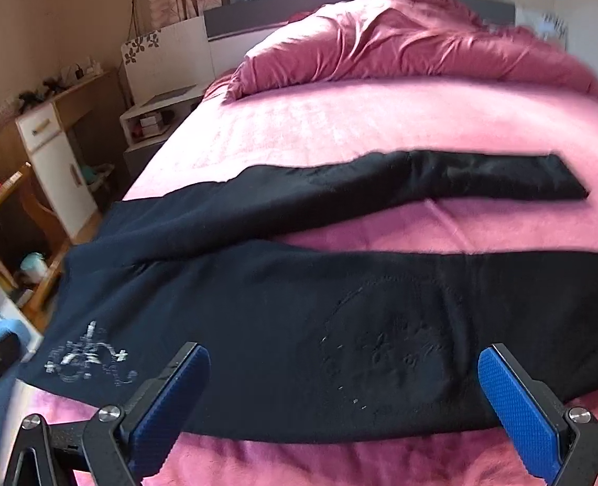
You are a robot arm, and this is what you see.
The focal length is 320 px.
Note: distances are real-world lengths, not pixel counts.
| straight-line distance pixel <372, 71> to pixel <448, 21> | 671 millimeters |
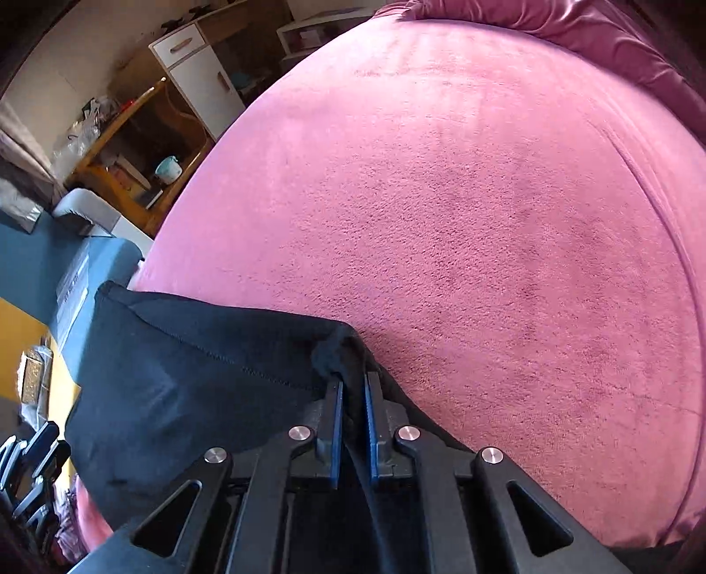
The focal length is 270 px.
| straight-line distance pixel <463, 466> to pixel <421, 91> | 323 millimeters |
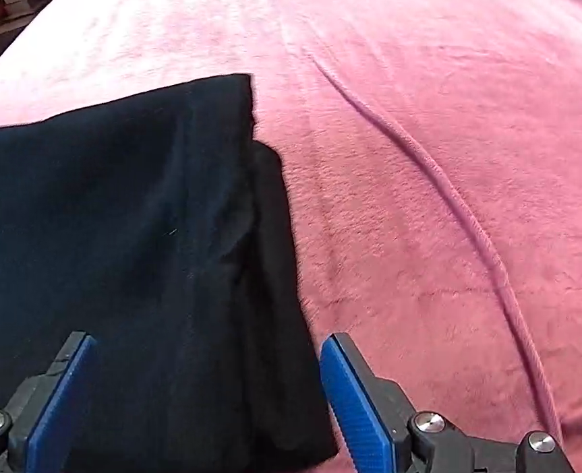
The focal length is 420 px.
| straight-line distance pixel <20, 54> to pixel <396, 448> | 693 millimeters |
